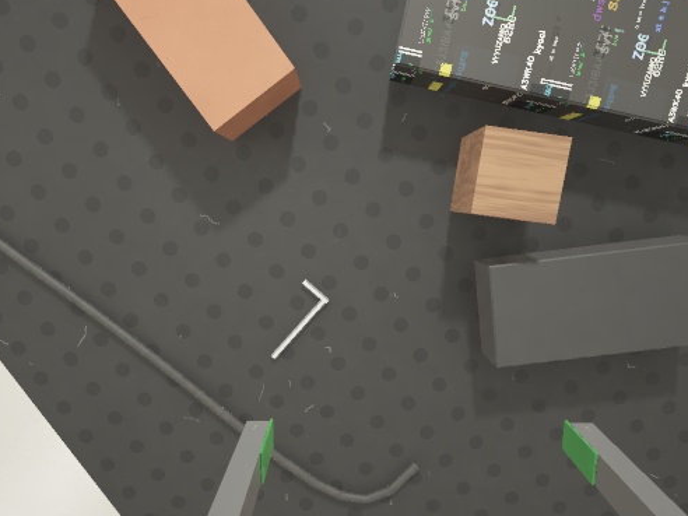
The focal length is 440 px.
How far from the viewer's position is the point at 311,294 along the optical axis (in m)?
0.24

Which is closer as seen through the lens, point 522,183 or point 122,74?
point 522,183

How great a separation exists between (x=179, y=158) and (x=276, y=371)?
0.12 metres

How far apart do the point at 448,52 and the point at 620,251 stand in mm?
125

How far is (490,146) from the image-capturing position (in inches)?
7.50

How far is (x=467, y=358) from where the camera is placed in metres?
0.24

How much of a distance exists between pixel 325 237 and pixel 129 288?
110mm

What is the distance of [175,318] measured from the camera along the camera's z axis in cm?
23.9

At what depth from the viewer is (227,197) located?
230 mm

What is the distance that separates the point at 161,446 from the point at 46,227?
0.14 m

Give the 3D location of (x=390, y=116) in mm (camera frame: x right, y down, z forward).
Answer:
(24, -73, 226)

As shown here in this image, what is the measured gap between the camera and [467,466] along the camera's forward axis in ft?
0.82

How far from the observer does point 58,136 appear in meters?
0.23

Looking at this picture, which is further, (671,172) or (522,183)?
(671,172)

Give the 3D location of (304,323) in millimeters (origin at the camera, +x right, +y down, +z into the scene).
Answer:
(-22, 36, 237)

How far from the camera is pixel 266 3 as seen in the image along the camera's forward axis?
21.8 centimetres

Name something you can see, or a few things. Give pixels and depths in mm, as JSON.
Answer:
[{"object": "box", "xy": [590, 301], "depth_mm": 213}, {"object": "block", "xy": [511, 174], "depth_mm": 192}, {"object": "hex key", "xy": [305, 320], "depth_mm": 236}]

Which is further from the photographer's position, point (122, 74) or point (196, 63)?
point (122, 74)
